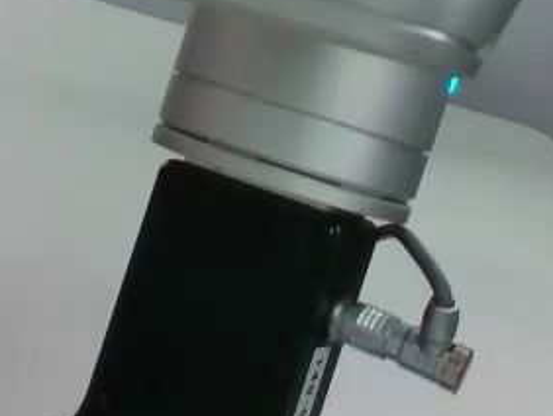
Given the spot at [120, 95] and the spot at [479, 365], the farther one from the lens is the spot at [120, 95].
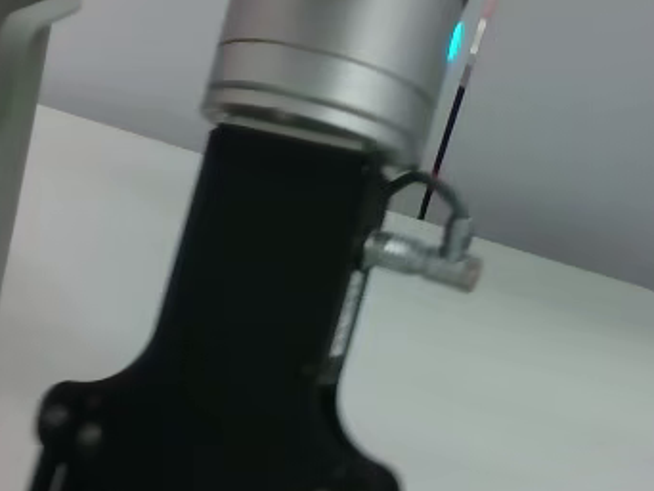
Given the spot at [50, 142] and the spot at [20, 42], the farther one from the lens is the spot at [50, 142].
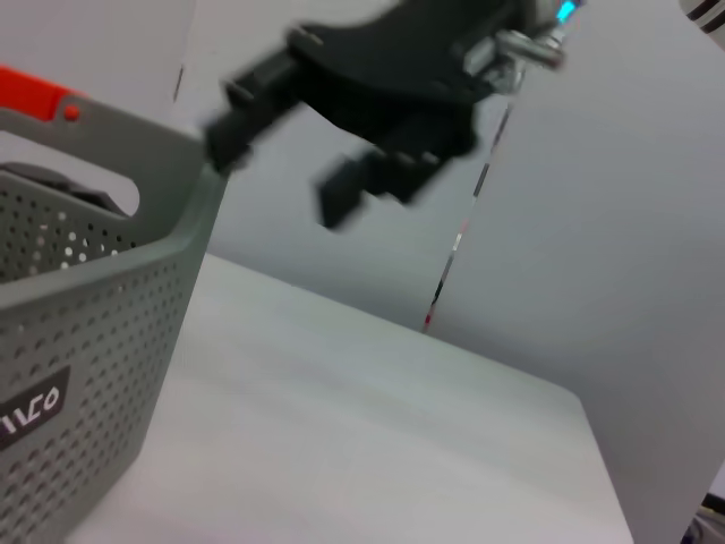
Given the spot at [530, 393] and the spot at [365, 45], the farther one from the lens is the spot at [530, 393].
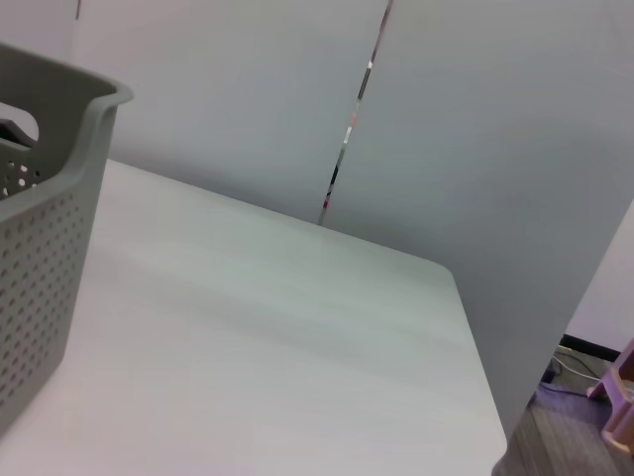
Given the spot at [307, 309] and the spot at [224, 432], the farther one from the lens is the spot at [307, 309].
